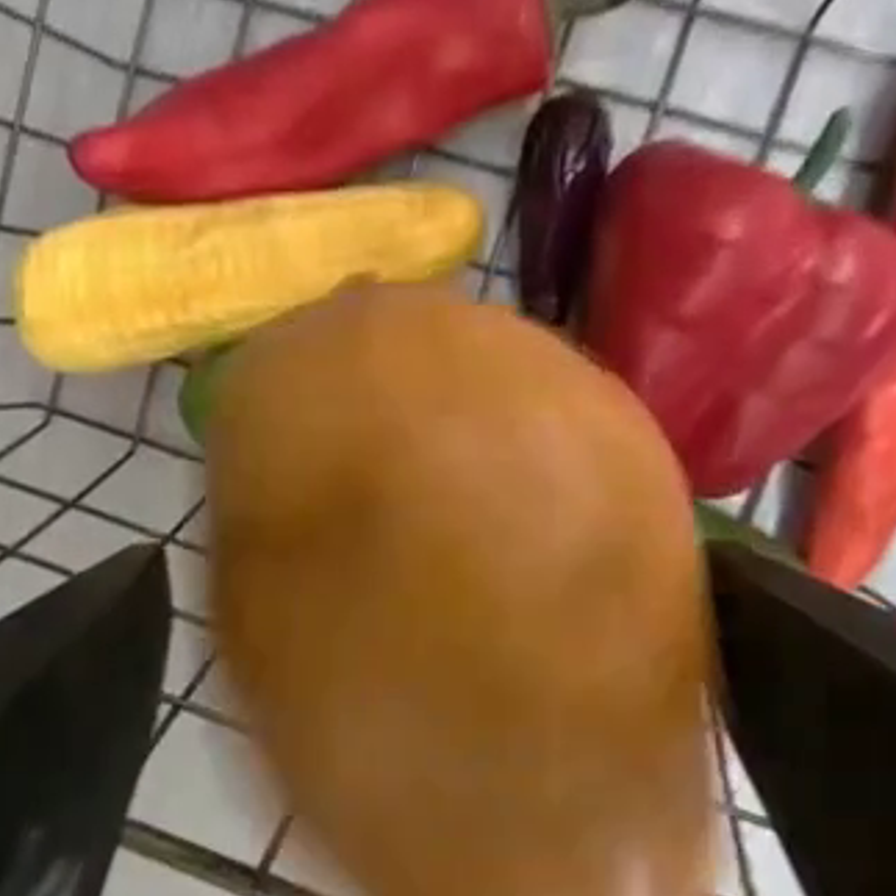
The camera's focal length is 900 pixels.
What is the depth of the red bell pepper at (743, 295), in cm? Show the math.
True span ~ 7.2 cm
Edges: (627, 156), (842, 413)
Span in pixels = sqrt((842 - 627)**2 + (413 - 156)**2) = 335 px
Distance = focal length * true span / span in pixels = 900 * 7.2 / 335 = 19.3 cm
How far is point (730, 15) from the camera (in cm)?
23.1
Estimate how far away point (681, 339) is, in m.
0.189
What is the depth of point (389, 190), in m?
0.212
